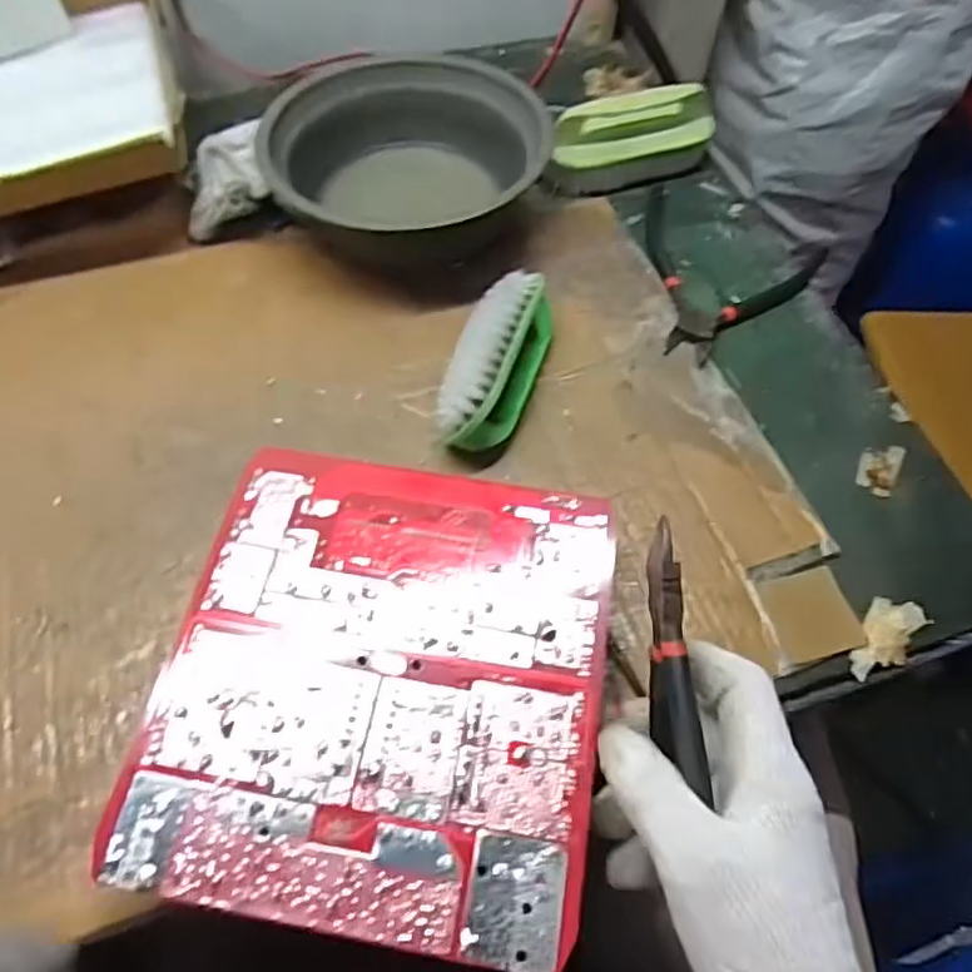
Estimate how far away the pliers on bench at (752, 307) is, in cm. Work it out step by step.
Edges: (647, 195), (818, 268)
True size parallel to the image plane ~ 12.5 cm
Size in the image = sqrt((818 - 647)**2 + (268 - 195)**2) = 186 px
Focal length ~ 730 px
Depth = focal length * true size / size in the image = 730 * 12.5 / 186 = 49.1 cm
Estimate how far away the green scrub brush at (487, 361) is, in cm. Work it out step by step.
Edges: (532, 272), (459, 452)
True size parallel to the image plane ~ 11.5 cm
Size in the image = sqrt((532 - 459)**2 + (452 - 272)**2) = 194 px
Depth = focal length * true size / size in the image = 730 * 11.5 / 194 = 43.3 cm
